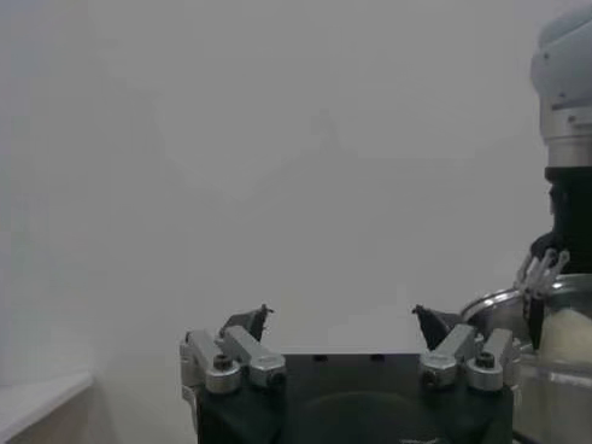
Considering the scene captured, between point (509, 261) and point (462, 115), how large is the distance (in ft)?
0.840

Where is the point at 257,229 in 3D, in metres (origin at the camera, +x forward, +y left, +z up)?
(0.678, 0.064, -0.014)

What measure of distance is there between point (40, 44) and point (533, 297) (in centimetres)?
82.5

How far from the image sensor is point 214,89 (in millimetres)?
667

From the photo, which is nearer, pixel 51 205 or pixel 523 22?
pixel 523 22

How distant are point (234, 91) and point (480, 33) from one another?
0.412 m

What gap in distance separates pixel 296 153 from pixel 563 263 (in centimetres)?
41.6

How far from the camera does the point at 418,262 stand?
2.166 ft

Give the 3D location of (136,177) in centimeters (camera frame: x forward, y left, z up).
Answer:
(68.8, 26.8, 7.4)

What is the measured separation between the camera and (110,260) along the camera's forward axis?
0.702 m

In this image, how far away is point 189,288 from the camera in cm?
69.6

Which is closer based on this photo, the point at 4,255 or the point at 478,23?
the point at 478,23

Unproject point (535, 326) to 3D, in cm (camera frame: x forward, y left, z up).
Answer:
(43.4, -27.4, -11.9)

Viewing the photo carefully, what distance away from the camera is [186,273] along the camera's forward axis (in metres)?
0.694

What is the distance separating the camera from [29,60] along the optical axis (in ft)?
2.251

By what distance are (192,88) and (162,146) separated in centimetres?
10.8

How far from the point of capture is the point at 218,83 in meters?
0.666

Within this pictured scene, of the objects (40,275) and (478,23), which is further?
(40,275)

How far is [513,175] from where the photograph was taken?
638mm

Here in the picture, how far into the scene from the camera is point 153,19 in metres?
0.667

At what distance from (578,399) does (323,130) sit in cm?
51.0
